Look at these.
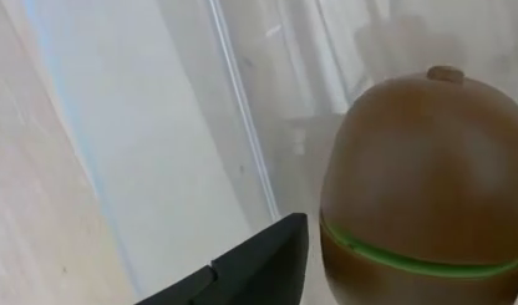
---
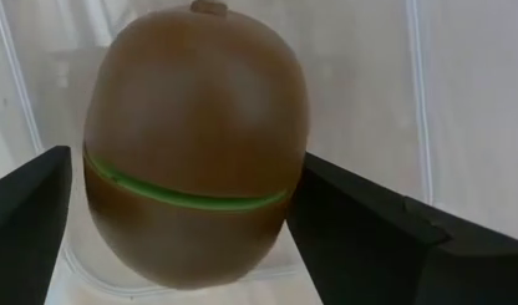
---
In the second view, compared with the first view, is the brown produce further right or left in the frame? left
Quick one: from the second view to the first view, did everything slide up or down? down
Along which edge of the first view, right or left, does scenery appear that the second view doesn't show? left
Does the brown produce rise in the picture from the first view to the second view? yes
